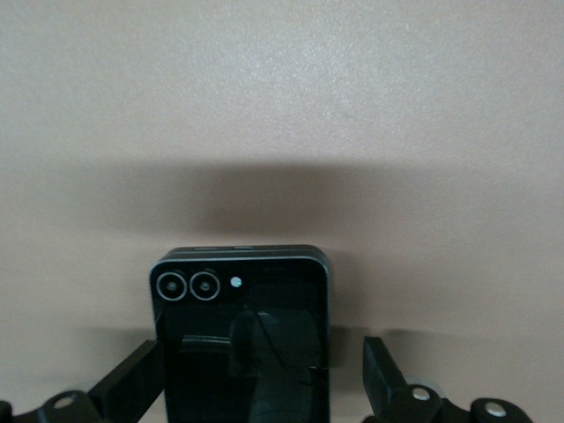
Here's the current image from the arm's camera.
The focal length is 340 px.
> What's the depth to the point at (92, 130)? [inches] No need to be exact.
5 in.
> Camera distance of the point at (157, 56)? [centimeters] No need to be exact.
13 cm.
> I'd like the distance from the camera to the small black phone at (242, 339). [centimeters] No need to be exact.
14 cm.
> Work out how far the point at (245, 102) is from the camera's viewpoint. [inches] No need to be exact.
5 in.
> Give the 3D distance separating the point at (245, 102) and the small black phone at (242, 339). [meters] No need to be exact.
0.09 m.
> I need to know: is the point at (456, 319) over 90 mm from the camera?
Yes.
